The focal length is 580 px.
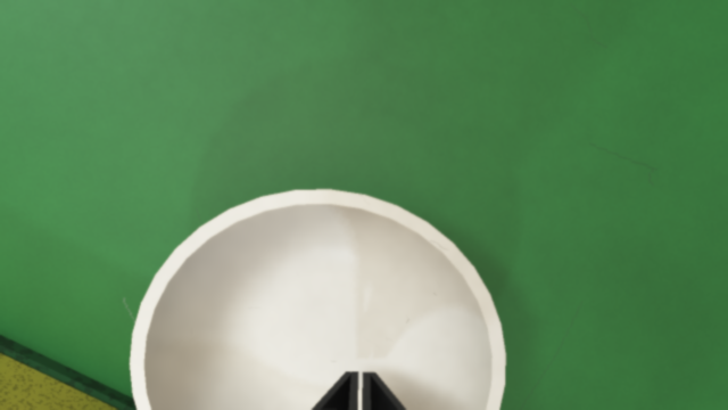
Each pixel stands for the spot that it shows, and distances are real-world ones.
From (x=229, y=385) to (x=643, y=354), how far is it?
0.372ft

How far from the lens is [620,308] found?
0.523 feet

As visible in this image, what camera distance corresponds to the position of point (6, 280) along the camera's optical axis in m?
0.15

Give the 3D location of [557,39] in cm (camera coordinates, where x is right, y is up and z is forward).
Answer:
(4.9, 4.1, 14.6)

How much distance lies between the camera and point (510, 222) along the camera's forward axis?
15.4cm

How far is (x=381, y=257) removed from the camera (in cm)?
14.9

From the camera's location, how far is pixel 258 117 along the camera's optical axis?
0.486 ft

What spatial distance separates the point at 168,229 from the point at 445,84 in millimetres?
81

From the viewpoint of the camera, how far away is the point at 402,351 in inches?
6.15

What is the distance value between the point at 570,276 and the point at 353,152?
0.222ft

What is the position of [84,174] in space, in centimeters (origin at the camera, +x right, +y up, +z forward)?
(-7.2, 0.8, 15.0)

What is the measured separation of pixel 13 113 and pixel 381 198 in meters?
0.10

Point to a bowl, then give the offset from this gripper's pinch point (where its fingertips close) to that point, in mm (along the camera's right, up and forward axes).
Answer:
(315, 311), offset (-12, 19, 7)

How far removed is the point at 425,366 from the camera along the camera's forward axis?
0.15m

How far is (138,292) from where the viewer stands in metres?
0.16
